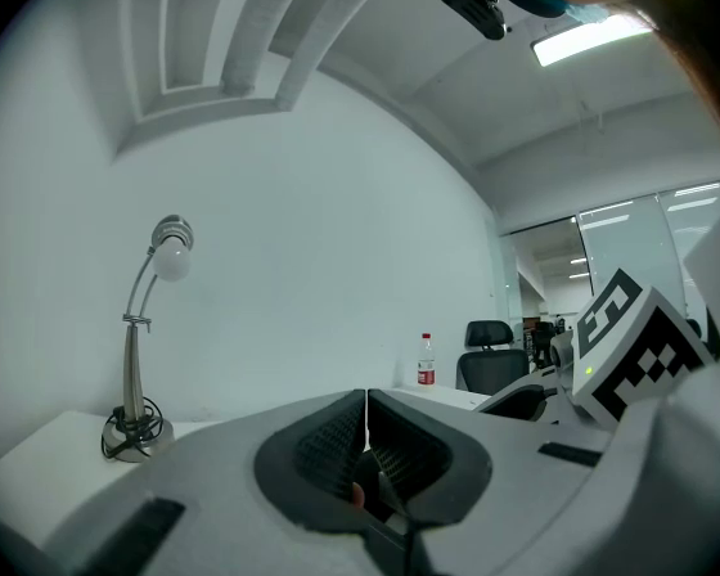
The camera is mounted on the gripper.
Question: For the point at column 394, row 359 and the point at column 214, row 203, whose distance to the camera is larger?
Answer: point at column 394, row 359

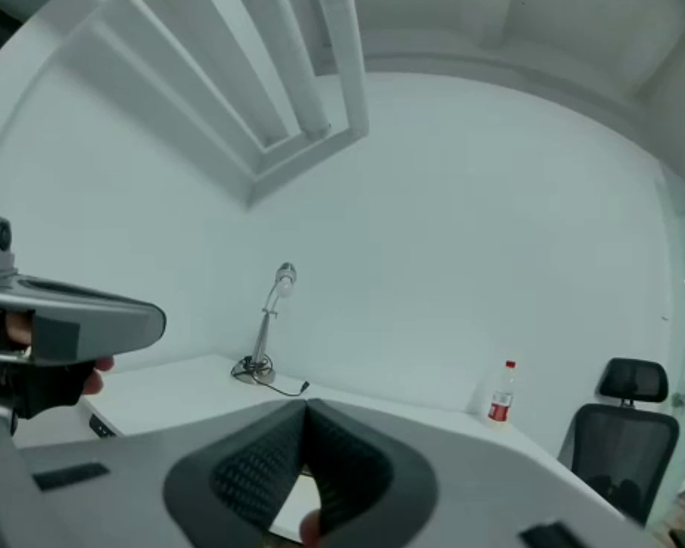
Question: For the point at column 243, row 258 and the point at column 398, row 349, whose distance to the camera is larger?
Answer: point at column 243, row 258

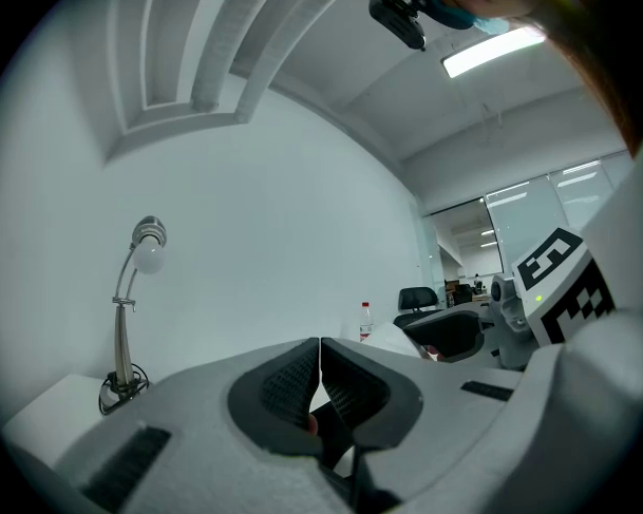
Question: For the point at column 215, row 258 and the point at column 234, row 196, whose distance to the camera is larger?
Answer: point at column 234, row 196

